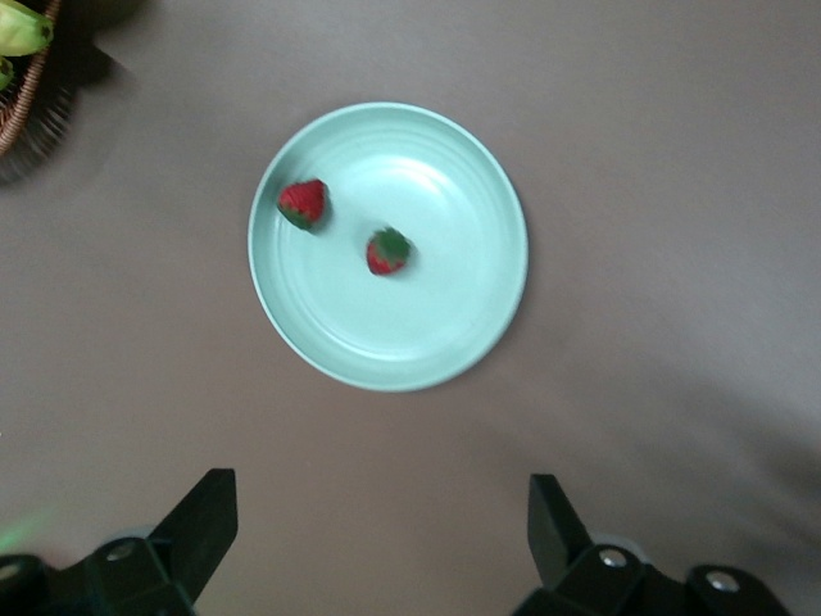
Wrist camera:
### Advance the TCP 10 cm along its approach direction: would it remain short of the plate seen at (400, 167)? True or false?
true

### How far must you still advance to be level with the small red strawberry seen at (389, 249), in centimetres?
Something like 18.4 cm.

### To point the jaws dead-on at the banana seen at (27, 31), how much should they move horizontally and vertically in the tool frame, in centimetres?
Aligning the claw with the banana seen at (27, 31) in the tool frame takes 24.4 cm left and 23.3 cm up.

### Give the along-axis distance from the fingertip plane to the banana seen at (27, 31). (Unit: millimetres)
Approx. 182 mm.

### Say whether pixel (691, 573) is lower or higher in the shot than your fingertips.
Pixel (691, 573) is lower in the shot.

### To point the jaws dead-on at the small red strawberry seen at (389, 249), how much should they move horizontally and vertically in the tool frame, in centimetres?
It's 0.7 cm left and 9.0 cm up in the gripper's frame.

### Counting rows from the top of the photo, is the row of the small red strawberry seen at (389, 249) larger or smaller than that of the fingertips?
The row number is smaller for the small red strawberry seen at (389, 249).

